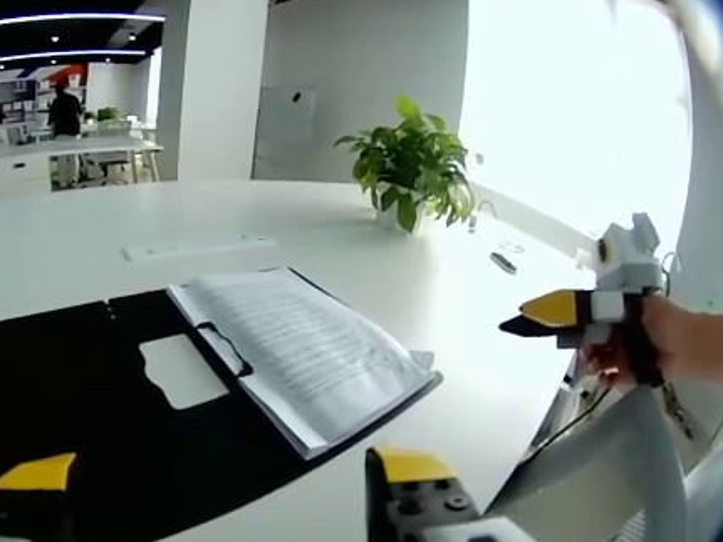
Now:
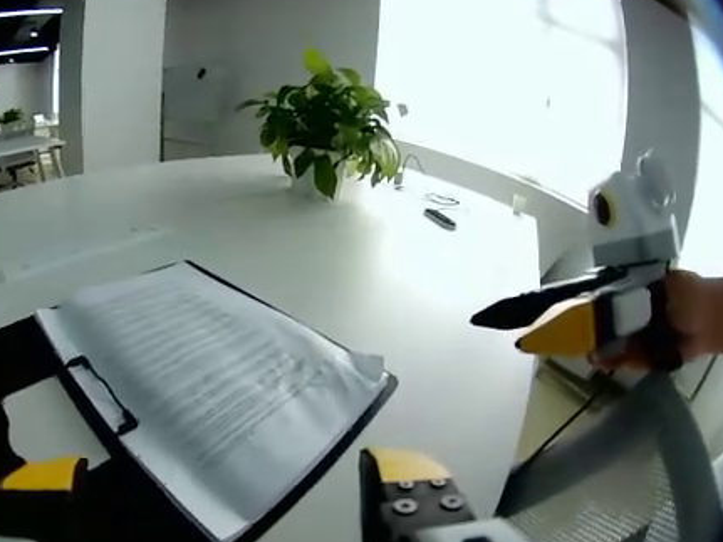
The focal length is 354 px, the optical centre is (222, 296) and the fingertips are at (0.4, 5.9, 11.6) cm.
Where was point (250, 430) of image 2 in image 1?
[335, 385]
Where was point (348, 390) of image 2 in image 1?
[405, 372]
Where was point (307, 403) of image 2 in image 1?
[376, 376]
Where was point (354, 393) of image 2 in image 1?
[410, 375]
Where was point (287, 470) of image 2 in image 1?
[359, 414]
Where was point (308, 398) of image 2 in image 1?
[377, 373]
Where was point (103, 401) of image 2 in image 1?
[226, 354]
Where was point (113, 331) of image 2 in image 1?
[234, 308]
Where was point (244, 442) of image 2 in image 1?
[330, 391]
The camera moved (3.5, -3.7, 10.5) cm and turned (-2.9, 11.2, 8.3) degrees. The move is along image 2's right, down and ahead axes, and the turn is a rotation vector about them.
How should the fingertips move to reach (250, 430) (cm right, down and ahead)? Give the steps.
Match in image 1: (335, 385)
Lens distortion: small
Corrected for the turn = (335, 385) rotated by (2.9, -11.2, -8.3) degrees = (271, 351)
Disparity in y = 351 - 430 = -79 px
Pixels from centre = 351 - 296 = 55 px
Depth = (focal length · move down - pixels from centre · move ahead) / disparity = (354 · (-3.7) - 55 · 10.5) / (-79) = (-1309.8 - 577.5) / (-79) = -1887.3 / (-79) = 23.9 cm
Right of the camera ≈ 2.0 cm
Down from the camera ≈ 9.5 cm
Offset = (right, down, depth) - fingertips = (2.0, 9.5, 23.9) - (0.4, 5.9, 11.6) = (1.6, 3.6, 12.3) cm
If I closed now, would that point be between the fingertips? no
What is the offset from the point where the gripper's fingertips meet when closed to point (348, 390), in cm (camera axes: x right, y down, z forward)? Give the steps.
Match in image 1: (405, 372)
Lens distortion: large, but it mostly cancels out here
Corrected for the turn = (405, 372) rotated by (2.9, -11.2, -8.3) degrees = (330, 328)
Disparity in y = 328 - 390 = -62 px
Pixels from centre = 328 - 296 = 32 px
Depth = (focal length · move down - pixels from centre · move ahead) / disparity = (354 · (-3.7) - 32 · 10.5) / (-62) = (-1309.8 - 336) / (-62) = -1645.8 / (-62) = 26.5 cm
Right of the camera ≈ 10.1 cm
Down from the camera ≈ 7.6 cm
Offset = (right, down, depth) - fingertips = (10.1, 7.6, 26.5) - (0.4, 5.9, 11.6) = (9.7, 1.7, 14.9) cm
If I closed now, would that point be between the fingertips? no
